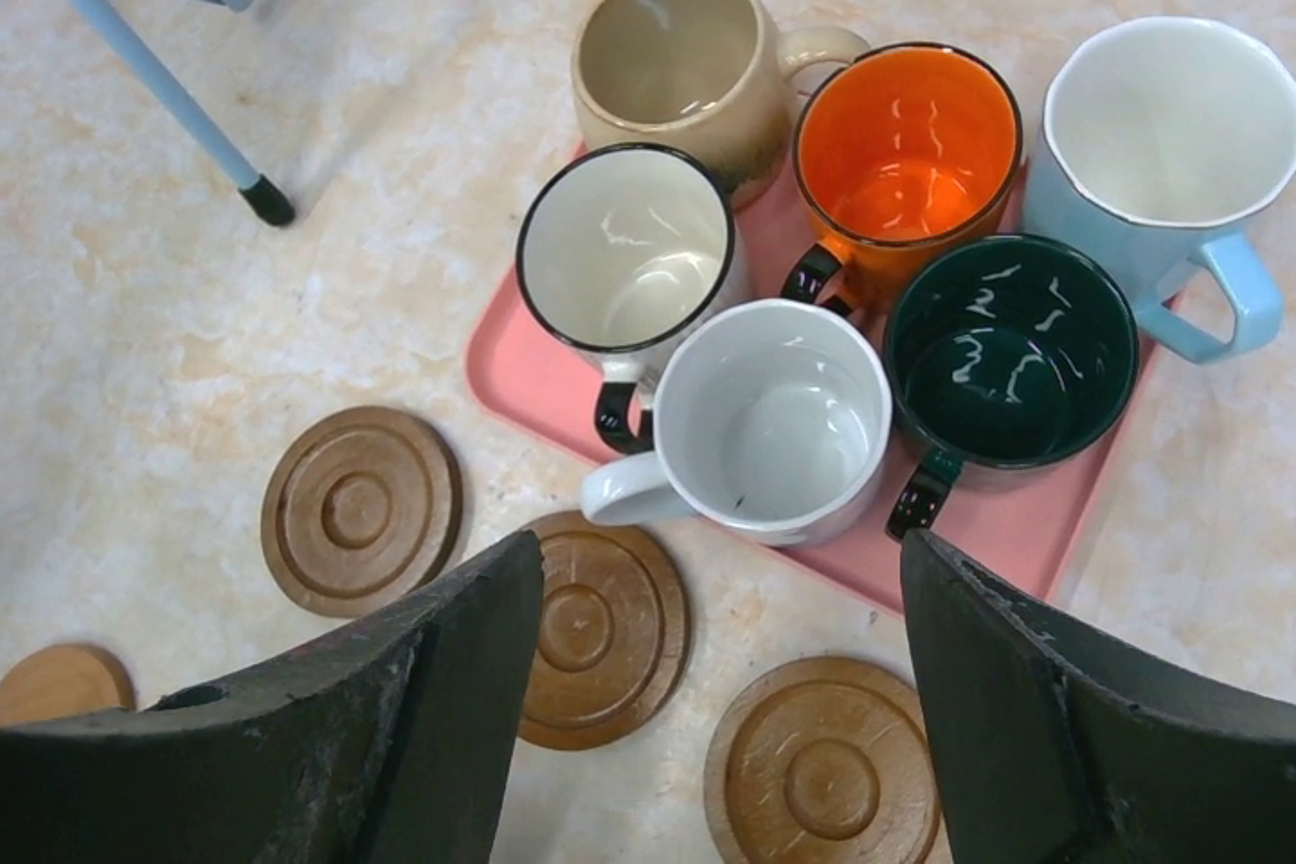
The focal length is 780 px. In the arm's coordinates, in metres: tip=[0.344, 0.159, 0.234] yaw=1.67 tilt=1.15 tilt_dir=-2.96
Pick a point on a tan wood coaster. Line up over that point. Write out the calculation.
Tan wood coaster: pixel (362, 494)
Where the gripper would land: (810, 611)
Error right in the picture ≈ -0.229 m
Error up in the picture ≈ 0.060 m
Picture right, in the arm's axes = (cos(yaw), sin(yaw)) = (cos(1.67), sin(1.67)) = (-0.099, 0.995)
Picture up, in the arm's axes = (-sin(yaw), cos(yaw)) = (-0.995, -0.099)
Move = error right · picture right + error up · picture up = -0.229 · (-0.099, 0.995) + 0.060 · (-0.995, -0.099) = (-0.037, -0.234) m
Goal = tip + move = (0.344, 0.159) + (-0.037, -0.234) = (0.307, -0.075) m
Length of the move = √((-0.037)² + (-0.234)²) = 0.237 m
Lined up already (within 0.02 m)? 0.237 ≥ 0.02, so no
